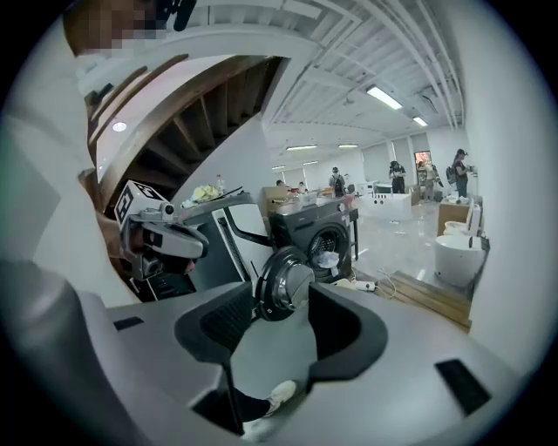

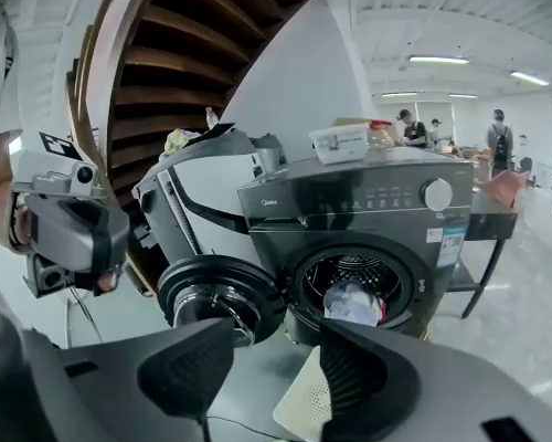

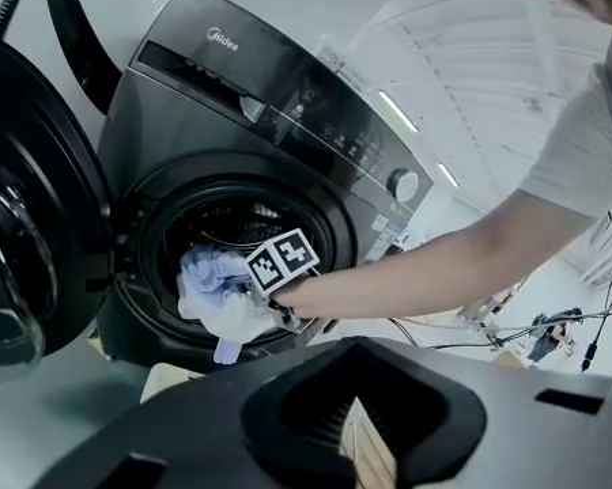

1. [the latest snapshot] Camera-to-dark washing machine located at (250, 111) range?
The depth is 0.243 meters.
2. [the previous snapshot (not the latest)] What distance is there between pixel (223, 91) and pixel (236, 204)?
Around 1.643 meters.
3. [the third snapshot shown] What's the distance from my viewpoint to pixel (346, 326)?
1.659 meters.
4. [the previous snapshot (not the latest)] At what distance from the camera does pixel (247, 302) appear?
That's 0.483 meters.
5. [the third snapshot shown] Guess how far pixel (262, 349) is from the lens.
Depth: 0.556 meters.
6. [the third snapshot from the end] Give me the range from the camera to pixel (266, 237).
1.030 meters.
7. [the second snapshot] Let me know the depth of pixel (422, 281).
Around 0.342 meters.
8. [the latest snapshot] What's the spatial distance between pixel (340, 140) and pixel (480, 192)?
It comes to 5.480 meters.
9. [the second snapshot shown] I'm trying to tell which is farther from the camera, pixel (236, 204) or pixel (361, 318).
Probably pixel (236, 204).
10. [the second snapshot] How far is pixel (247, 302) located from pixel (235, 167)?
roughly 0.538 meters
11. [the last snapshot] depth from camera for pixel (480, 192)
Close to 3.744 meters.
